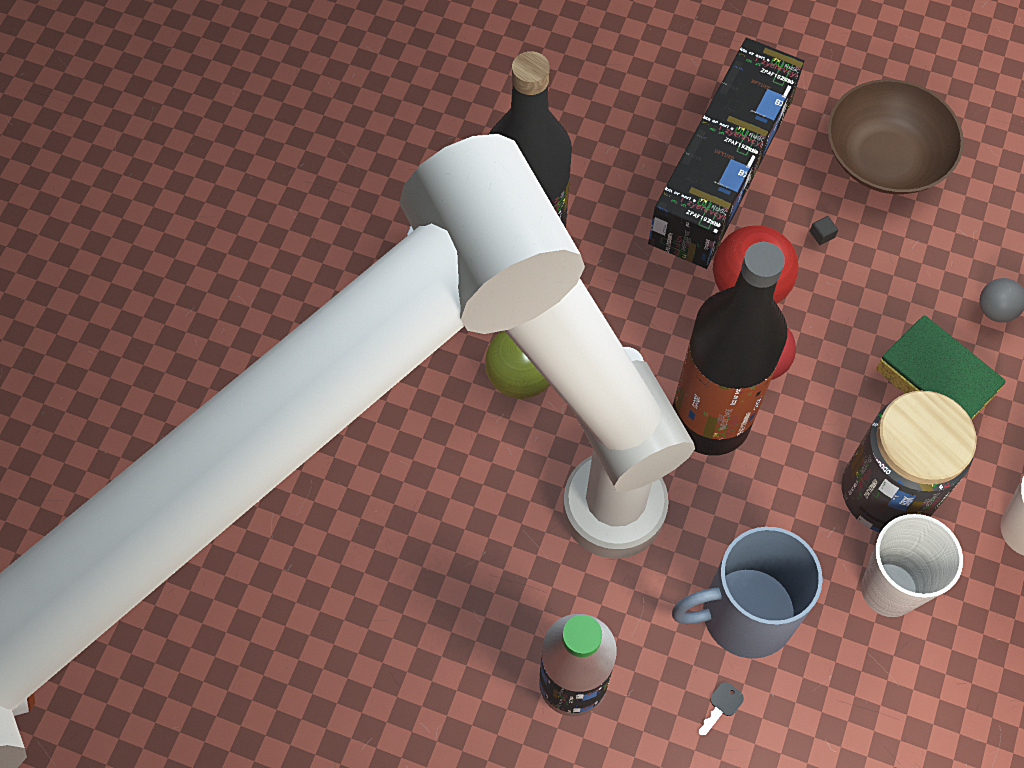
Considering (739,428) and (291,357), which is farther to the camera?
(739,428)

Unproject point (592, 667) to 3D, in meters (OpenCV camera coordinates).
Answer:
(0.063, 0.220, 1.105)

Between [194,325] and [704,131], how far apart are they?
20.85 inches

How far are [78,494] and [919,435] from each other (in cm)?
74.7

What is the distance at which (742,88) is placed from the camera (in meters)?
1.408

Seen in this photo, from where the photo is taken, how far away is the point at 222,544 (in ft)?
4.208

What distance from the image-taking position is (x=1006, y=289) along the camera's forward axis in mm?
1348

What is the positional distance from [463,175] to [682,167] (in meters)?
0.681

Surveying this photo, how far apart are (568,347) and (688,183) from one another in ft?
1.813

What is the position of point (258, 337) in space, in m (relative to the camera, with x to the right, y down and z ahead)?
(-0.244, -0.045, 1.370)

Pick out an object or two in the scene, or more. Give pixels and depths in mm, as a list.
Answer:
- mug (761,587): 1265 mm
- bottle (733,355): 1143 mm

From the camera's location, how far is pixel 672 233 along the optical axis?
1376 mm

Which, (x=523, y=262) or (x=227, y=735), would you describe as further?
(x=227, y=735)

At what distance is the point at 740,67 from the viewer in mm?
1418

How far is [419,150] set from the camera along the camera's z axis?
146.0 cm

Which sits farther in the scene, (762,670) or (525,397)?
(525,397)

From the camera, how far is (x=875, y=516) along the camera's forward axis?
49.58 inches

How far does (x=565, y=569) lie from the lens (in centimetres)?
127.5
